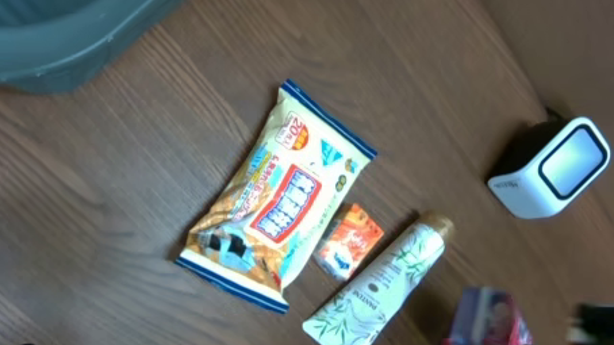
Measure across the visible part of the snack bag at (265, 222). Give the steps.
Real size ≈ 21.6 cm
Opposite edges: (227, 290), (327, 114)
Size in pixels = √((327 - 227)² + (290 - 114)²) = 202 px
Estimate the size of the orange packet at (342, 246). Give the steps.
Real size ≈ 7.9 cm
Opposite edges: (325, 269), (368, 215)
Size in pixels = √((368 - 325)² + (269 - 215)²) = 69 px
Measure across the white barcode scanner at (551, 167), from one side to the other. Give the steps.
Real size ≈ 10.9 cm
Opposite edges: (520, 133), (576, 194)
Size in pixels = √((576 - 520)² + (194 - 133)²) = 83 px
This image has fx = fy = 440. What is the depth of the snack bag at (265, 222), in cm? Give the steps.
Distance from the camera = focal length × real size / size in pixels = 440 × 21.6 / 202 = 47.0 cm
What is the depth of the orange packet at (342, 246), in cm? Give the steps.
Distance from the camera = focal length × real size / size in pixels = 440 × 7.9 / 69 = 50.4 cm
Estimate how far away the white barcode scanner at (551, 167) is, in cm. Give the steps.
Distance from the camera = focal length × real size / size in pixels = 440 × 10.9 / 83 = 57.8 cm
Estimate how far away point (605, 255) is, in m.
0.709
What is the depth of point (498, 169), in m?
0.601
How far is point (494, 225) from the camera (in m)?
0.615
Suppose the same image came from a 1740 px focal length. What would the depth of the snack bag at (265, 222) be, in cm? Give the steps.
Distance from the camera = focal length × real size / size in pixels = 1740 × 21.6 / 202 = 186.1 cm
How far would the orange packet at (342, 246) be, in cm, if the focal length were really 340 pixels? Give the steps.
Distance from the camera = focal length × real size / size in pixels = 340 × 7.9 / 69 = 38.9 cm
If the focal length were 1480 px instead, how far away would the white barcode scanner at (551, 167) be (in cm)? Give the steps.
Distance from the camera = focal length × real size / size in pixels = 1480 × 10.9 / 83 = 194.4 cm
